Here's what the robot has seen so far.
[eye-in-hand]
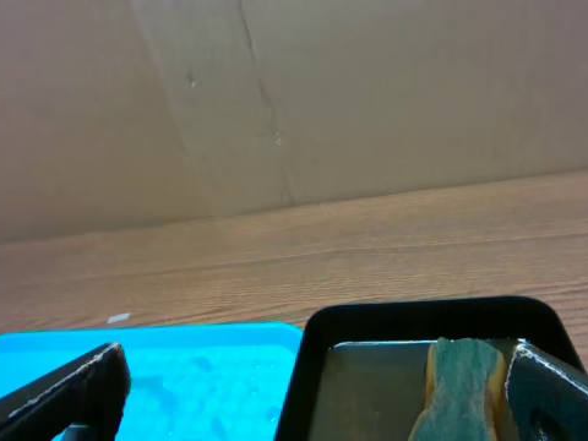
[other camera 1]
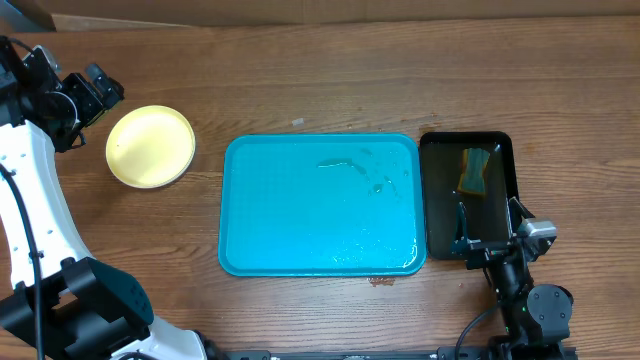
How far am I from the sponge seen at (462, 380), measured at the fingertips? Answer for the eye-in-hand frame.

20.6 cm

